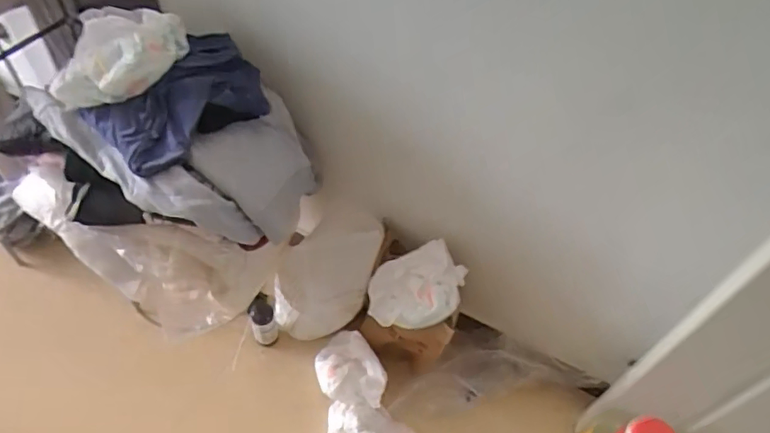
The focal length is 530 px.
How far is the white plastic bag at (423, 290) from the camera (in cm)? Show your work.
Endpoints: (368, 284), (464, 284)
True size: about 20.4 cm
Apparent size = 464 - 368 = 96 px
Distance from the camera = focal length * true size / apparent size = 530 * 20.4 / 96 = 112.6 cm
